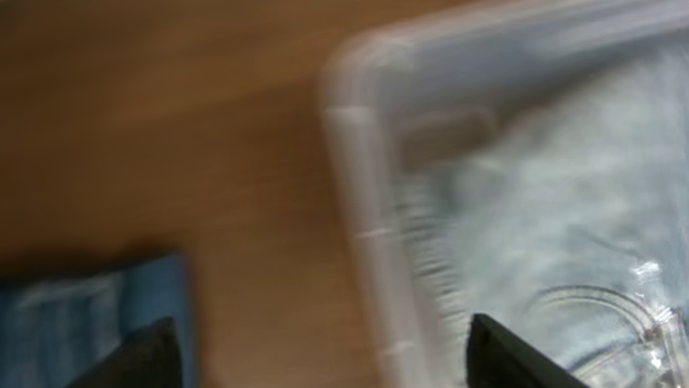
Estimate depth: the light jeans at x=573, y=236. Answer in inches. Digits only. 12.4
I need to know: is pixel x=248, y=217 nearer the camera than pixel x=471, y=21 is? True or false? false
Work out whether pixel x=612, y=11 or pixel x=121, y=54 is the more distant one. pixel x=121, y=54
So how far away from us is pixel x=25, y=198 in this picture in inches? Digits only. 15.2
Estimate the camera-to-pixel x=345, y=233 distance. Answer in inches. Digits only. 13.5
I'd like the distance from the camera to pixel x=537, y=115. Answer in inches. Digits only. 12.7
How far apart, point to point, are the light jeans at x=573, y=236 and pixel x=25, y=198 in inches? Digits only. 17.8
